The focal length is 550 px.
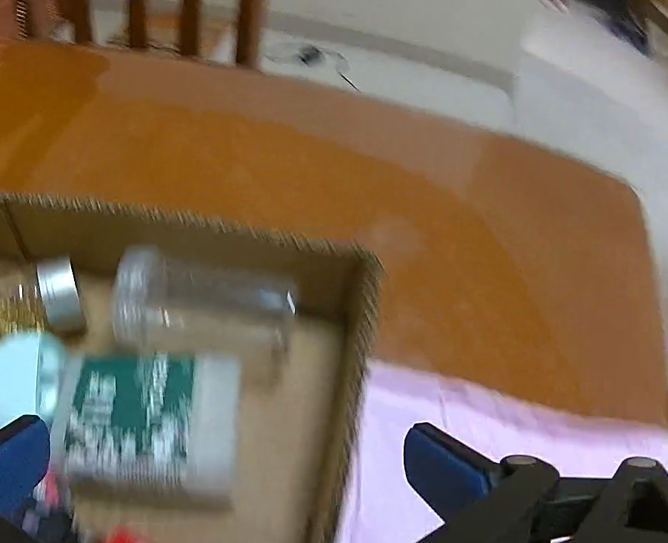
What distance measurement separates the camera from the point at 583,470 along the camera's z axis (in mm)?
295

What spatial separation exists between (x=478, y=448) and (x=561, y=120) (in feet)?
6.36

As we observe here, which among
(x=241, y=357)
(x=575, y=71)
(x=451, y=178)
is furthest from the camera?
(x=575, y=71)

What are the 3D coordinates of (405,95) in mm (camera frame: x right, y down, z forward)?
(266, -616, 1869)

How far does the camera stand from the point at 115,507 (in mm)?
234

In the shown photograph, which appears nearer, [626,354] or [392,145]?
[626,354]

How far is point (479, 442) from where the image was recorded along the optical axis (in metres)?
0.30

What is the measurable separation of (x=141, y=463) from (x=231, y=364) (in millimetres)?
62

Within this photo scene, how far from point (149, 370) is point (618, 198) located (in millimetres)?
432

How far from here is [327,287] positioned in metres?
0.30

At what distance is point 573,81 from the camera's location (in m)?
2.15

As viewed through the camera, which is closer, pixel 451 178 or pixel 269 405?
pixel 269 405

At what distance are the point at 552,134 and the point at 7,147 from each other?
186.4 centimetres

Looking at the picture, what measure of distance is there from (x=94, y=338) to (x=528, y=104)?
200.2 centimetres

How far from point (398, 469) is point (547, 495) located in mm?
212

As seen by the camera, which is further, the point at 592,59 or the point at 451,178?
the point at 592,59

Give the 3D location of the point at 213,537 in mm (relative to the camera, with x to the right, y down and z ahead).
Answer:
(-53, 125, 233)

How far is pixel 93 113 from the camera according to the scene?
1.400 feet

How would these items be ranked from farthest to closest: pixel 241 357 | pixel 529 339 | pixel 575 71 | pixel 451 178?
1. pixel 575 71
2. pixel 451 178
3. pixel 529 339
4. pixel 241 357

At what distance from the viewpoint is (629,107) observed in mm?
2128

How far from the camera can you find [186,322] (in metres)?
0.28

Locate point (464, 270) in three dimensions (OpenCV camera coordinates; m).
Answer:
(0.092, -0.002, 0.378)

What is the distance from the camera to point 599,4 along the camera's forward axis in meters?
2.91
